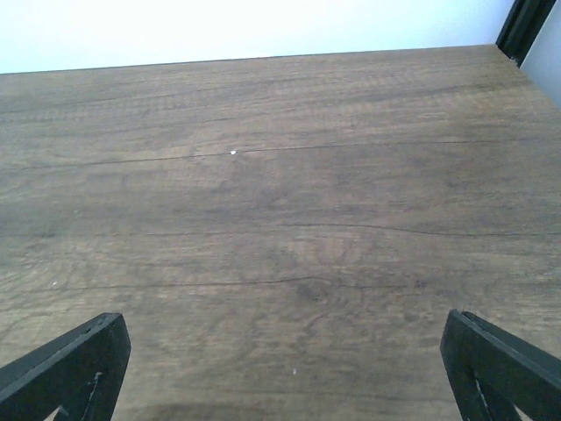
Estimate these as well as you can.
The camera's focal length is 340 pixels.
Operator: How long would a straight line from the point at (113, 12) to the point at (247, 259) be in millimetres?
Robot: The distance is about 348 mm.
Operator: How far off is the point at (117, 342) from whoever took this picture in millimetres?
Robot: Roughly 92 mm.
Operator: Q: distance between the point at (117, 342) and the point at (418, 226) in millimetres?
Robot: Just about 202 mm.
